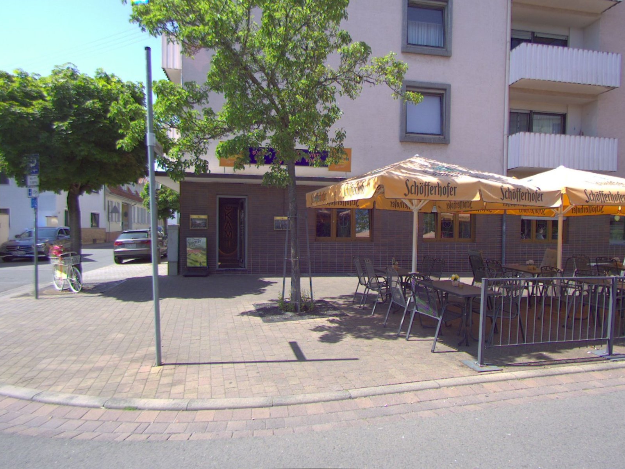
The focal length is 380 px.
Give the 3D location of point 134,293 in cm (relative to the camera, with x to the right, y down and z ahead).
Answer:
(-381, 122, 828)

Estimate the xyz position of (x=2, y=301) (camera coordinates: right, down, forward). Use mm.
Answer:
(-6279, 1304, 7898)

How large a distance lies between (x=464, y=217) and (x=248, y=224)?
25.2 ft

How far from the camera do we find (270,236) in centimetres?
1204

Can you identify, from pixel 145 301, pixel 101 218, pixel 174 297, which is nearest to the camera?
pixel 145 301

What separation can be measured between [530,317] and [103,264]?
14886 millimetres

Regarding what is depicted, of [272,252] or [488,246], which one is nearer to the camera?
[272,252]

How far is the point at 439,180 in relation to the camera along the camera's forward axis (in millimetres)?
4950

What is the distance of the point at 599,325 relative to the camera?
5.83m

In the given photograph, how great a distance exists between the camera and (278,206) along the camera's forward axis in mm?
12027

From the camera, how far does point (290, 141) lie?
257 inches

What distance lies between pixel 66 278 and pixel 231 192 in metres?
4.81

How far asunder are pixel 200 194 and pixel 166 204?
33.2 ft

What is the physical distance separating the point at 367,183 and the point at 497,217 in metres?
10.3

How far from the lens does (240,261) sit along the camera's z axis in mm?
12318

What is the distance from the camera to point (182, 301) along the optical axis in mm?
7598

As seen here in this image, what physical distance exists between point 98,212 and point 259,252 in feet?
91.6

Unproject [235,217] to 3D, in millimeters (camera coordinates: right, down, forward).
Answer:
(-2516, -546, 12685)

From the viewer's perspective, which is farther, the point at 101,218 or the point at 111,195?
the point at 111,195

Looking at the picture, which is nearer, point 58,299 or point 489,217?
point 58,299

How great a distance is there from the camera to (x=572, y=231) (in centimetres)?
1397

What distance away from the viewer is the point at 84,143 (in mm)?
8179

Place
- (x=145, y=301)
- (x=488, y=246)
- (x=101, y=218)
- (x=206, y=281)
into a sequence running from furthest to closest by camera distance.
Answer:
(x=101, y=218)
(x=488, y=246)
(x=206, y=281)
(x=145, y=301)
